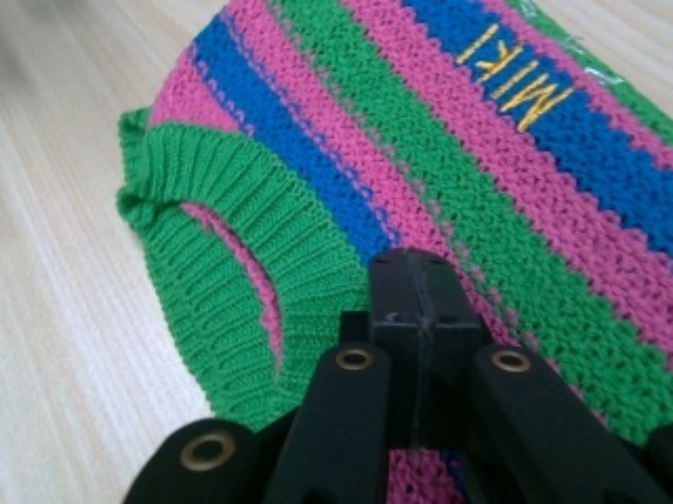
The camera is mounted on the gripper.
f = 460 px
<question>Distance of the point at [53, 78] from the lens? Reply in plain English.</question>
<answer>Close to 7.3 in.</answer>
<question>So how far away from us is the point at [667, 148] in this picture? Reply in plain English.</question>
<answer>Looks like 3.5 in.</answer>
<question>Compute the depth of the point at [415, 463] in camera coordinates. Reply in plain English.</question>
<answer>Roughly 3.3 in from the viewpoint.</answer>
